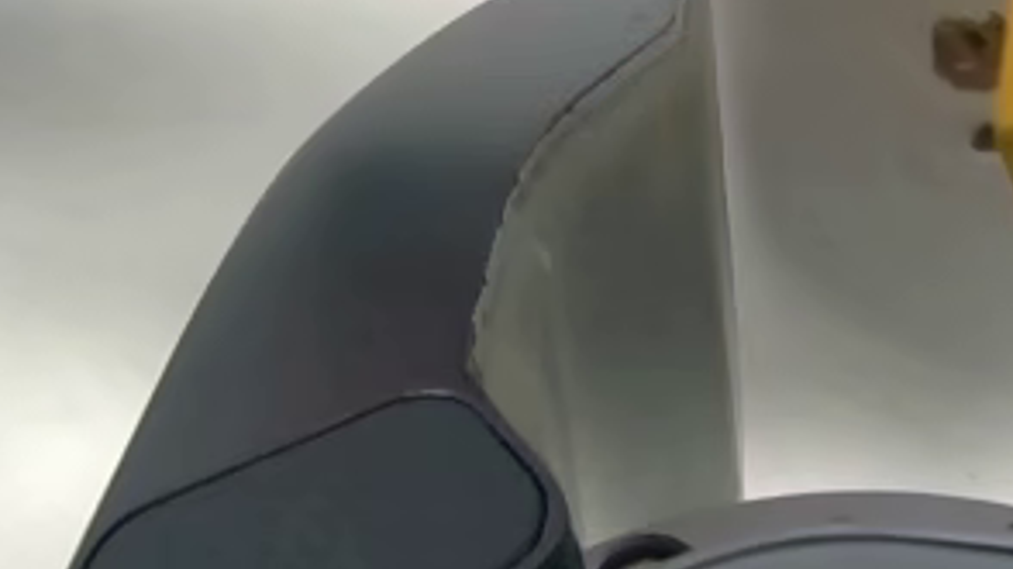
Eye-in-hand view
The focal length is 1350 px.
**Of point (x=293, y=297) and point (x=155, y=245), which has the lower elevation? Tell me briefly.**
Point (x=155, y=245) is lower.

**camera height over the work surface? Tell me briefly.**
It's 5 inches up.

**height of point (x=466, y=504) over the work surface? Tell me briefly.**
Its height is 4 inches.

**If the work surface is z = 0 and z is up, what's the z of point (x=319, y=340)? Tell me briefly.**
It's 3 inches up.

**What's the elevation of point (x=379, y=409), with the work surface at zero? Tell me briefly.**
It's 4 inches up.

